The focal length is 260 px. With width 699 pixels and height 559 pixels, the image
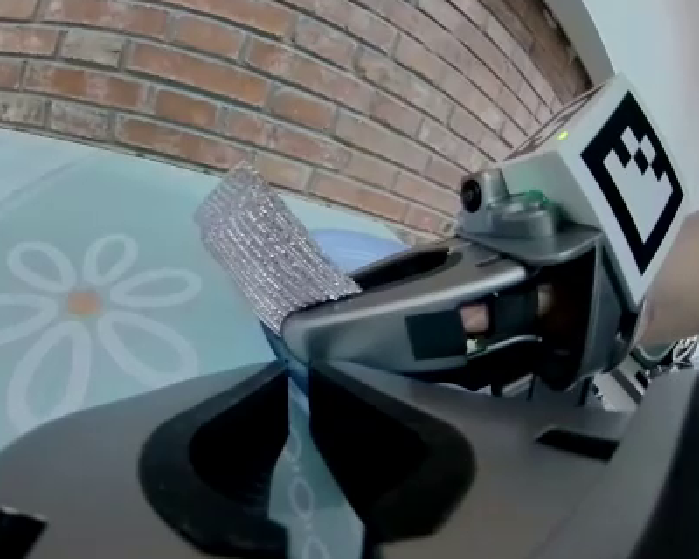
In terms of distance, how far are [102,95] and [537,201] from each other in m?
0.52

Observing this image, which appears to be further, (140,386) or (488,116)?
(488,116)

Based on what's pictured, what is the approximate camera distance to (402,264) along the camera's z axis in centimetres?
15.5

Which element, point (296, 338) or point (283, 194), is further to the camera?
point (283, 194)

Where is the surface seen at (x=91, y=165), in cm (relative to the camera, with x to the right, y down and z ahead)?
(-32.7, -13.9, 21.6)

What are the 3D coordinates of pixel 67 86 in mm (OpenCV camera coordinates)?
(-412, -280, 184)

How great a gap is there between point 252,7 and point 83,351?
18.35 inches

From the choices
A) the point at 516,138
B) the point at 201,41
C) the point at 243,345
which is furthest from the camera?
the point at 516,138

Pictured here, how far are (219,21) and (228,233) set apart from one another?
0.39 m

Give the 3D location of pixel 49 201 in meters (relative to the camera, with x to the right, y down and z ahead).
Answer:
(-0.271, -0.061, 0.138)

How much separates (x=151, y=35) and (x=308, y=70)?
25.3 centimetres

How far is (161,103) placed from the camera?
0.28 meters

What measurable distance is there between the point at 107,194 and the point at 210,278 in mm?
167

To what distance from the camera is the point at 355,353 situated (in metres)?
0.11

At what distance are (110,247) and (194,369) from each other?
0.409ft

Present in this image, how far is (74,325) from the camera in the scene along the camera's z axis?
96 mm

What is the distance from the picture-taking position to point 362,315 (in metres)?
0.10

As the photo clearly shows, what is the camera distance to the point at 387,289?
0.11m

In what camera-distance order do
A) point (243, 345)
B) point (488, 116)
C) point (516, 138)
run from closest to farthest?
point (243, 345) → point (488, 116) → point (516, 138)

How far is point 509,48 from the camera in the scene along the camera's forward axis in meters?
0.44

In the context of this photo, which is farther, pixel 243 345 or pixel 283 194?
pixel 283 194

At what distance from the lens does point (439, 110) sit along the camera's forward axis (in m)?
0.48

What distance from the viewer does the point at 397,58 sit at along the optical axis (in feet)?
1.25
